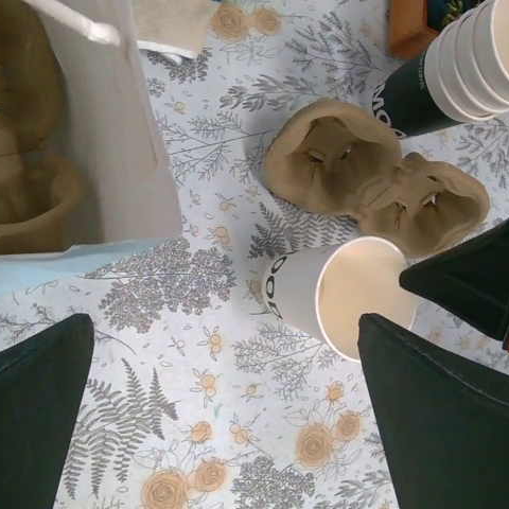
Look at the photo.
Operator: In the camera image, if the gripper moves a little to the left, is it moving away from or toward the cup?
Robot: Away from.
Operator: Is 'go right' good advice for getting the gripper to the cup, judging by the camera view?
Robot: Yes.
